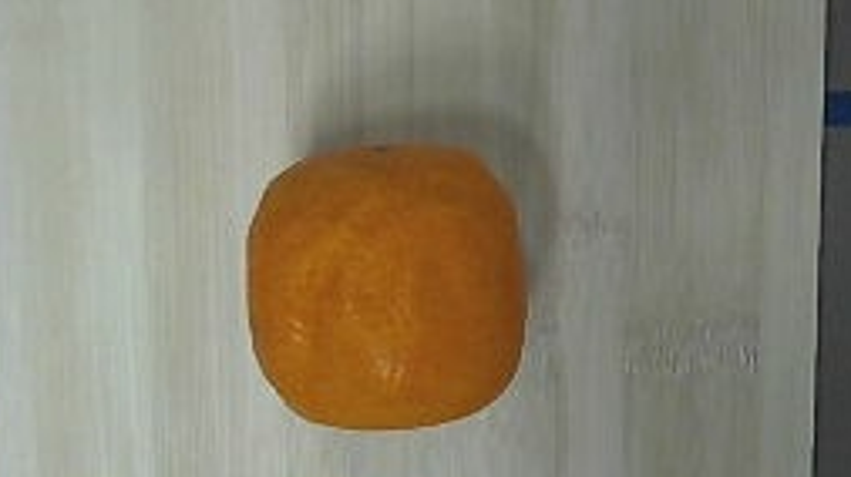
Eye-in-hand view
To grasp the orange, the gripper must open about 67 mm.
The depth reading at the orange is 366 mm.
